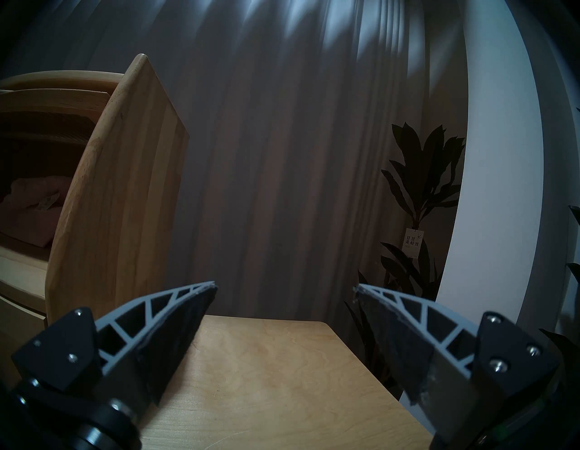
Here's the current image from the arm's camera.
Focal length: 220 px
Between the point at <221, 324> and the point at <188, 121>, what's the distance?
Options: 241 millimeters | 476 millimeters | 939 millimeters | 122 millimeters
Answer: 939 millimeters
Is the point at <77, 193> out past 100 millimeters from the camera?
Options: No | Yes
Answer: Yes
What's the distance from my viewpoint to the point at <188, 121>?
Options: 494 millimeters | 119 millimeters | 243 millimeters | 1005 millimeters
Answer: 1005 millimeters
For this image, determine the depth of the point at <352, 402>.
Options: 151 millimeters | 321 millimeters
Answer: 321 millimeters
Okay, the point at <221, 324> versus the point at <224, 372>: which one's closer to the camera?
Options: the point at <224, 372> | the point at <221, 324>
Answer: the point at <224, 372>
